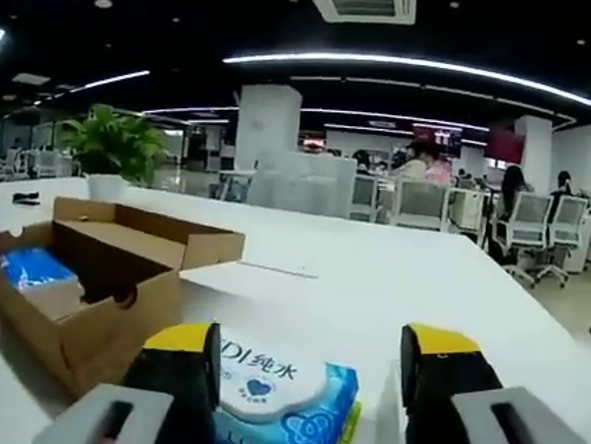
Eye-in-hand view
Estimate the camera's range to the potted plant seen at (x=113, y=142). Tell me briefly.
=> Looks like 73.0 cm.
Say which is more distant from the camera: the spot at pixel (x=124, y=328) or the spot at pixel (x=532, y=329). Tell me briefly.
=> Looks like the spot at pixel (x=532, y=329).
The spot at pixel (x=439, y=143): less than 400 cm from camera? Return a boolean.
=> true
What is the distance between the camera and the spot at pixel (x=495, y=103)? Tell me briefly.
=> Close to 390.4 cm.
